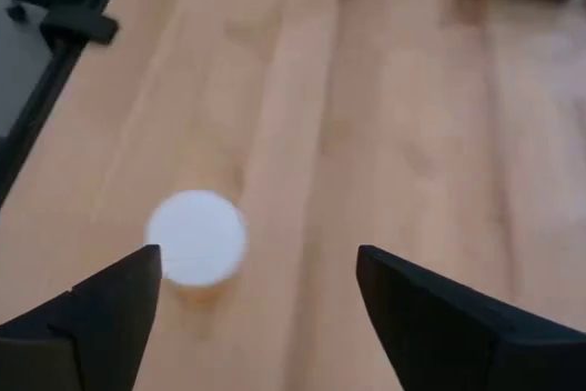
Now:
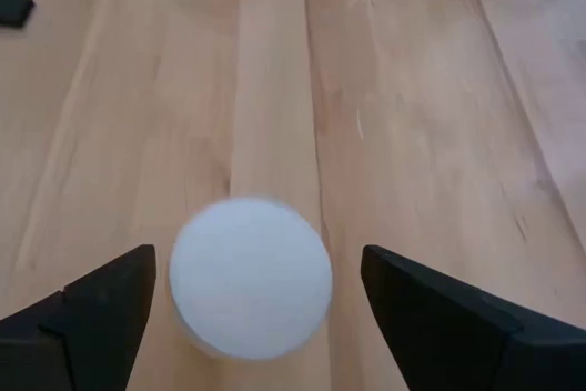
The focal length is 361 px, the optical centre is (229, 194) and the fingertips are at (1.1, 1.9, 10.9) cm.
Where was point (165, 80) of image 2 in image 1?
[209, 95]
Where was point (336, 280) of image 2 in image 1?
[306, 273]
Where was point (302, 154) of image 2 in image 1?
[303, 168]
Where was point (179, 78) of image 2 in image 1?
[220, 95]
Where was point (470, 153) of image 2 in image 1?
[443, 186]
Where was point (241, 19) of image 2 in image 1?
[277, 50]
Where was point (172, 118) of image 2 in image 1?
[210, 125]
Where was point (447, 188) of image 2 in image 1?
[416, 211]
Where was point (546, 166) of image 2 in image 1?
[508, 205]
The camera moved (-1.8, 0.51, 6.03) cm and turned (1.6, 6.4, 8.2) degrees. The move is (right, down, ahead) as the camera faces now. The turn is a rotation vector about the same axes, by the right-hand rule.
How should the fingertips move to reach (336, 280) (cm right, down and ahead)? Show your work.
Same point in image 1: (306, 273)
Lens distortion: small
With the camera's turn undone = (306, 273) rotated by (-1.6, -6.4, -8.2) degrees = (276, 273)
Disparity in x = 276 - 336 = -60 px
Pixels from centre = 276 - 229 = 47 px
Depth = (focal length * move right - pixels from centre * move ahead) / disparity = (361 * (-1.8) - 47 * 6.03) / (-60) = (-649.8 - 283.41) / (-60) = -933.21 / (-60) = 15.6 cm
Right of the camera = (x - centre x) * depth / focal length = (336 - 229) * 15.6 / 361 = 4.6 cm
Down from the camera = (y - centre y) * depth / focal length = (280 - 194) * 15.6 / 361 = 3.7 cm
Offset = (right, down, depth) - fingertips = (4.6, 3.7, 15.6) - (1.1, 1.9, 10.9) = (3.5, 1.8, 4.7) cm
Between the fingers? no
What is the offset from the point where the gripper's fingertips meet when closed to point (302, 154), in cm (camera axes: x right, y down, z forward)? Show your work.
Same point in image 1: (303, 168)
Lens distortion: small
With the camera's turn undone = (303, 168) rotated by (-1.6, -6.4, -8.2) degrees = (258, 171)
Disparity in x = 258 - 302 = -44 px
Pixels from centre = 258 - 229 = 29 px
Depth = (focal length * move right - pixels from centre * move ahead) / disparity = (361 * (-1.8) - 29 * 6.03) / (-44) = (-649.8 - 174.87) / (-44) = -824.67 / (-44) = 18.7 cm
Right of the camera = (x - centre x) * depth / focal length = (302 - 229) * 18.7 / 361 = 3.8 cm
Down from the camera = (y - centre y) * depth / focal length = (154 - 194) * 18.7 / 361 = -2.1 cm
Offset = (right, down, depth) - fingertips = (3.8, -2.1, 18.7) - (1.1, 1.9, 10.9) = (2.7, -4.0, 7.8) cm
Between the fingers? no
